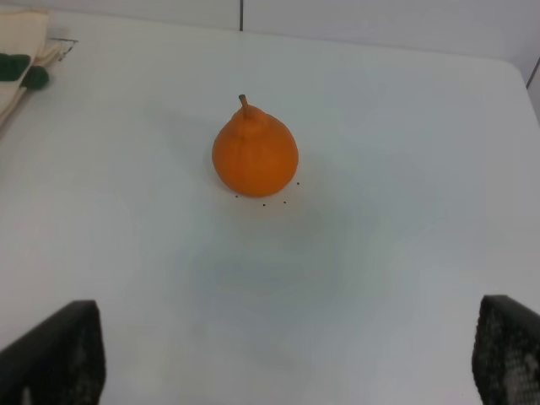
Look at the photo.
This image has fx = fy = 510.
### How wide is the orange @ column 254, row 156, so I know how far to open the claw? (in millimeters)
The width of the orange @ column 254, row 156 is 80mm.

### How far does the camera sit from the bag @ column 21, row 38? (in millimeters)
Along the camera's viewing axis, the bag @ column 21, row 38 is 618mm out.

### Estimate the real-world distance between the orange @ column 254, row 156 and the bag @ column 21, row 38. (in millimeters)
A string stretched from the orange @ column 254, row 156 to the bag @ column 21, row 38 would measure 360mm.

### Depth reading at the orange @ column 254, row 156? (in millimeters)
The camera is separated from the orange @ column 254, row 156 by 456mm.

